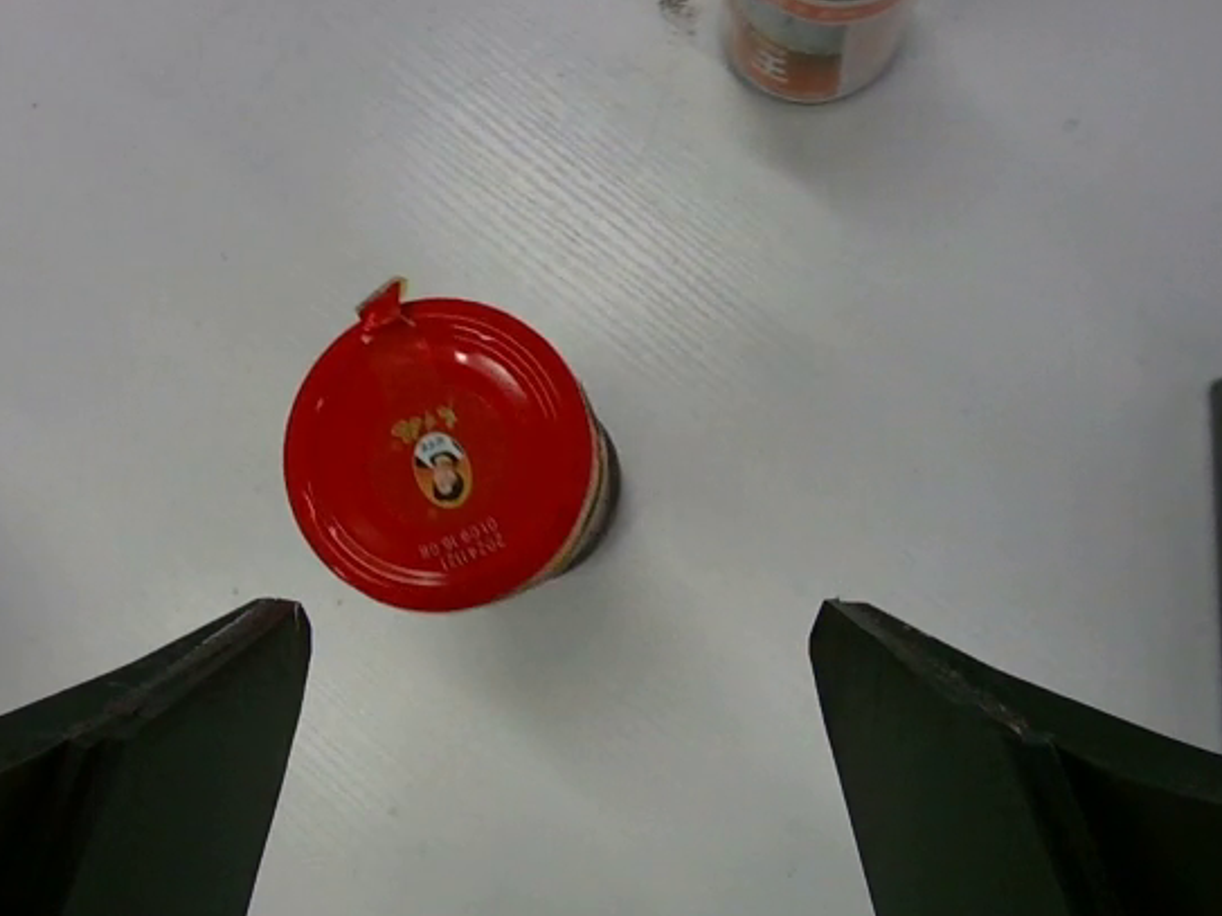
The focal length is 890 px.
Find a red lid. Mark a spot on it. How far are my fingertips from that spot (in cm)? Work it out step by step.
Where the fingertips would meet: at (555, 620), depth ≈ 14.9 cm
Red lid: at (439, 453), depth ≈ 18.1 cm
Forward = object depth - fingertip depth = 18.1 - 14.9 = 3.2 cm
Right of the fingertips ≈ -2.3 cm
Down from the fingertips ≈ -2.9 cm
Straight-line distance = √(forward² + right² + down²) = √(3.2² + (-2.3)² + (-2.9)²) = 4.9 cm
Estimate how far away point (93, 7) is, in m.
0.338
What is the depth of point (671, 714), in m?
0.303
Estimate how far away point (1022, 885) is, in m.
0.081
